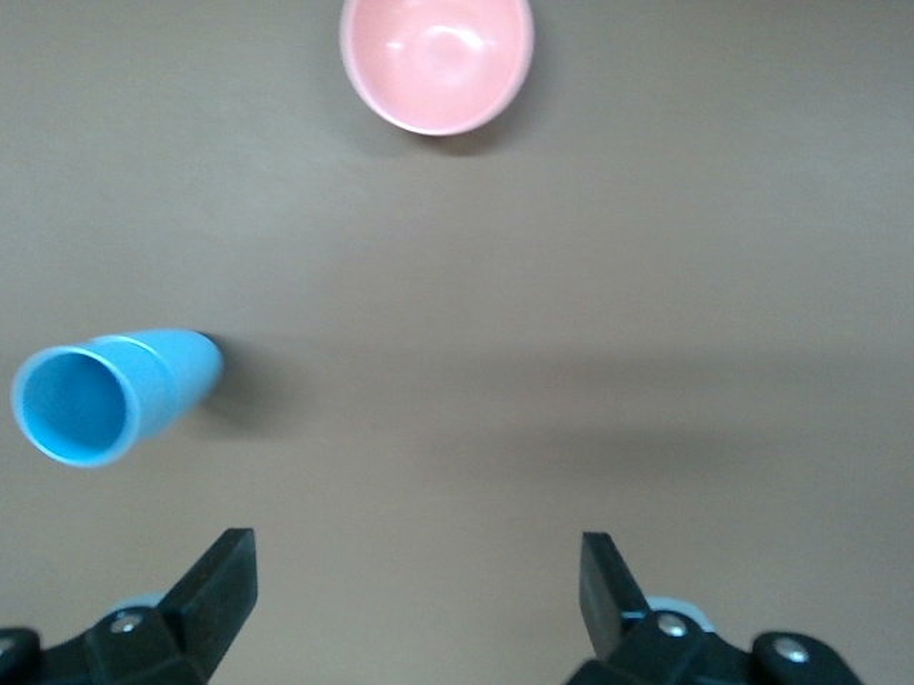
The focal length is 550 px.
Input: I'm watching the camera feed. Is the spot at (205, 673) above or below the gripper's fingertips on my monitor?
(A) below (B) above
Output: (A) below
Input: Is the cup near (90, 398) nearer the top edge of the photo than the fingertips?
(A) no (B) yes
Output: (B) yes
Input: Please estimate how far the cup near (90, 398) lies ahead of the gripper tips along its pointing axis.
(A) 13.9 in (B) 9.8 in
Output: (B) 9.8 in
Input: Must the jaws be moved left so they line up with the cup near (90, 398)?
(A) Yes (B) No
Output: (A) Yes
